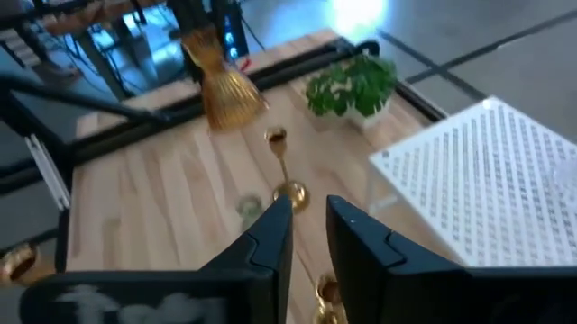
distant one of the surface at [558, 96], the surface at [24, 308]: The surface at [558, 96].
the surface at [361, 111] observed depth: 20.6 in.
camera range to the surface at [68, 223]: 21.6 in.
depth margin the surface at [327, 18] over the surface at [463, 37]: 19.2 in.
